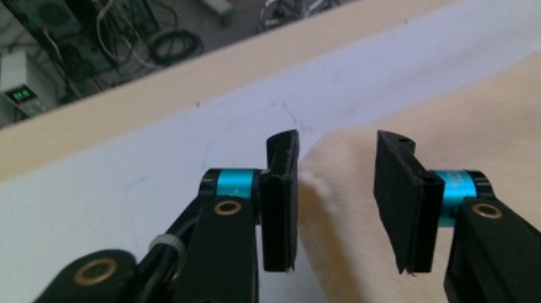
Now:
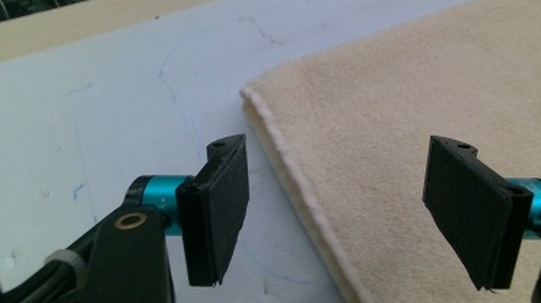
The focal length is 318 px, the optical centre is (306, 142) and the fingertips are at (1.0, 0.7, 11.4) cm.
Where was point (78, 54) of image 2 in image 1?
[130, 146]
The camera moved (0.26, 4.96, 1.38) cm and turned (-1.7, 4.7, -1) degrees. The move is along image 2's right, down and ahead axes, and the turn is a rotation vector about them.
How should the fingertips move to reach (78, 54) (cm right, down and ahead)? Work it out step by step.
In image 1: (130, 146)
Lens distortion: small
Without the rotation = (130, 146) rotated by (1.7, -4.7, 1) degrees = (94, 133)
Disparity in y = 133 - 54 = 79 px
Pixels from centre = 133 - 142 = -9 px
Depth = (focal length · move down - pixels from centre · move ahead) / disparity = (318 · 4.96 - (-9) · 1.38) / 79 = (1577.28 - (-12.42)) / 79 = 1589.7 / 79 = 20.1 cm
Right of the camera ≈ -14.6 cm
Down from the camera ≈ -5.7 cm
From the fingertips = (right, down, depth) - fingertips = (-14.6, -5.7, 20.1) - (1.0, 0.7, 11.4) = (-15.6, -6.4, 8.7) cm
Between the fingers? no
